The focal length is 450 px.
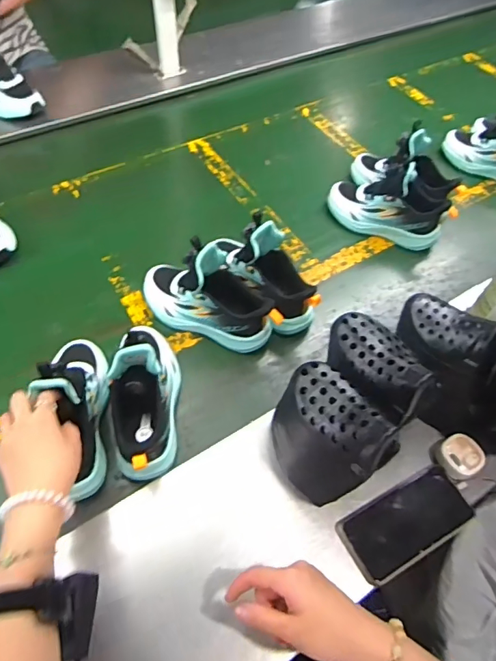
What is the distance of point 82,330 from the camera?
0.690 meters

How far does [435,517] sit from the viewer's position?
543 millimetres

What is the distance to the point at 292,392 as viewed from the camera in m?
0.492

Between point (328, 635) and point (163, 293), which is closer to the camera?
point (328, 635)

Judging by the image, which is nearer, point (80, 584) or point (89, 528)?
point (80, 584)

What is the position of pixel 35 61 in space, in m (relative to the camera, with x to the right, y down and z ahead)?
(-0.580, -0.734, 1.242)

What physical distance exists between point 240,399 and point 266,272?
20.3 cm

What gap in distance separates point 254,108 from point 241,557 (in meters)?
1.054

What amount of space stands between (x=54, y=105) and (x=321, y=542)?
53.52 inches

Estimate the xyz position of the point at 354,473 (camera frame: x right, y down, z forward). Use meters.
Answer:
(0.106, 0.142, 0.450)

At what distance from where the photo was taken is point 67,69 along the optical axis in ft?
4.256

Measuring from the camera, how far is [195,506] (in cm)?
57.7

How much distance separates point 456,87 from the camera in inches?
46.80

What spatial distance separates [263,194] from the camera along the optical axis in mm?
924

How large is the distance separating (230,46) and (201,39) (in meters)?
0.103

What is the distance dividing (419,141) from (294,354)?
1.539 feet

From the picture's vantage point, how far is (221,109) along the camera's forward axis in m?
1.180

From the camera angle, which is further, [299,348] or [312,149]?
[312,149]

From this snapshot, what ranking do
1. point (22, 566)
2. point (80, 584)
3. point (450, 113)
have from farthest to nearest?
point (450, 113), point (80, 584), point (22, 566)

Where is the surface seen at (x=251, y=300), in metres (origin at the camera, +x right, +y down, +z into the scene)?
(0.004, -0.044, 0.664)

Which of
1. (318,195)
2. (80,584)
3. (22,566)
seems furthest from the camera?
(318,195)

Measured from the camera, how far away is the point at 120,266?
0.765m

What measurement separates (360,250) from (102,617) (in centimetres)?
67.3
